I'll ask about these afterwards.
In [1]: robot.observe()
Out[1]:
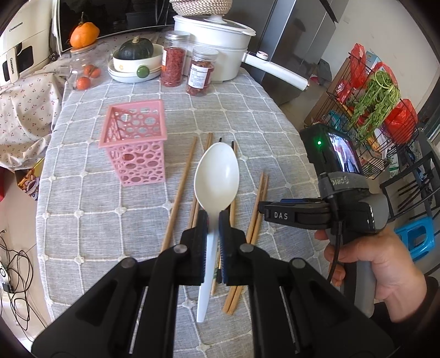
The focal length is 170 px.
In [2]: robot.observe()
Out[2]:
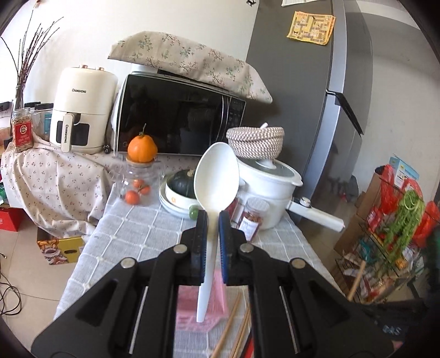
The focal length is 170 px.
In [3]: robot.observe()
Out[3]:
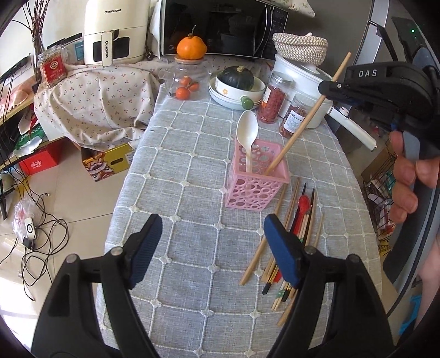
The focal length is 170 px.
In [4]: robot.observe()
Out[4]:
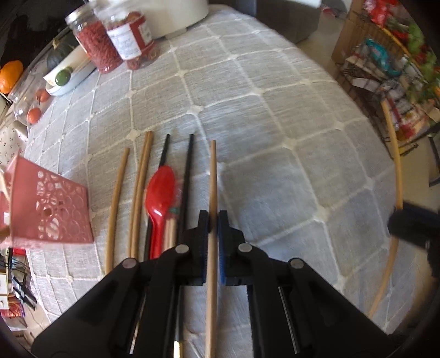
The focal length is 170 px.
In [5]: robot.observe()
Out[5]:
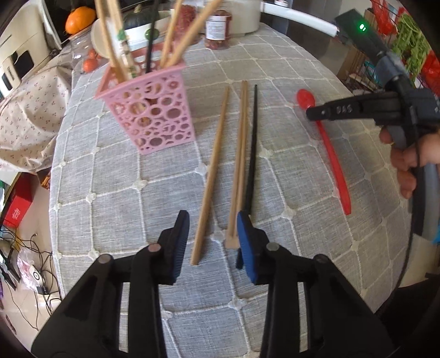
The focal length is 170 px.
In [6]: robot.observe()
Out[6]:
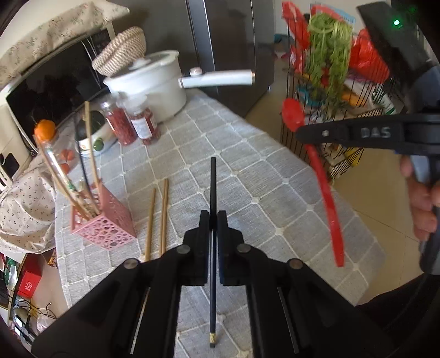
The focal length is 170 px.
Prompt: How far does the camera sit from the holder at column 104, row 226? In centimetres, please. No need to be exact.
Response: 20 cm

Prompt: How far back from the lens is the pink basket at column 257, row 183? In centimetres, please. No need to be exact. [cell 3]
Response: 22 cm

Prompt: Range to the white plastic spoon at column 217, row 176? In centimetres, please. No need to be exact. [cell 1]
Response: 14 cm

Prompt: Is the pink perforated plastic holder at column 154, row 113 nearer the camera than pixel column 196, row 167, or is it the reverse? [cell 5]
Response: The pink perforated plastic holder at column 154, row 113

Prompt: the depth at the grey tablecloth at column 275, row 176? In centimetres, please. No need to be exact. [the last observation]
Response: 31 cm

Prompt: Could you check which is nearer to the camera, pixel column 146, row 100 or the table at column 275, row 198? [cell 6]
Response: The table at column 275, row 198

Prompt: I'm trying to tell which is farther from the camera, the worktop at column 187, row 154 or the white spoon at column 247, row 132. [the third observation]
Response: The worktop

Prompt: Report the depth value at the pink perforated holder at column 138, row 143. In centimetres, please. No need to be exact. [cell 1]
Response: 17 cm

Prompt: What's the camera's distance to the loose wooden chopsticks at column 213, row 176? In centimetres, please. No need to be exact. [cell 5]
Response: 17 cm

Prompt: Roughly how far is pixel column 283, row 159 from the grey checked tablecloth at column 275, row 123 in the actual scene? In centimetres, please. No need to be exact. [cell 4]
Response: 4 cm

